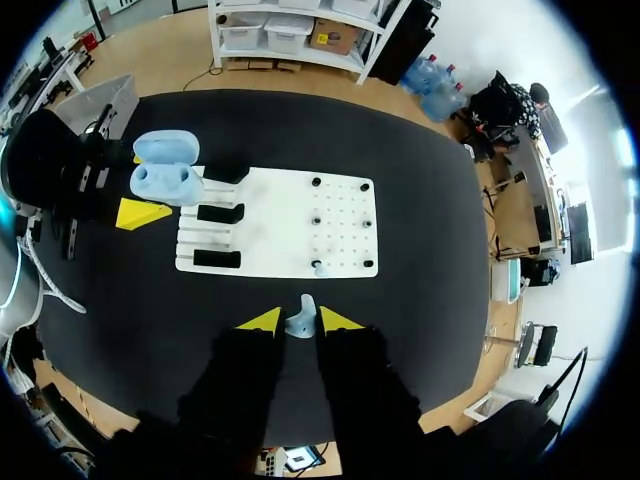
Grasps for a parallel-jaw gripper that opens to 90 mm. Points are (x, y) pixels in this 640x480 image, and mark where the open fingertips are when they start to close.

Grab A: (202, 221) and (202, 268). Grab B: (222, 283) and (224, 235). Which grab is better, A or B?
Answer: B

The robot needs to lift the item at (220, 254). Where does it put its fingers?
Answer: [[219, 275], [220, 243]]

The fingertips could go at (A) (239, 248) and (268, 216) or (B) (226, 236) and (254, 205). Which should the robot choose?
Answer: B

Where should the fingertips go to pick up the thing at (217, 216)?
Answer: [[221, 231], [224, 202]]

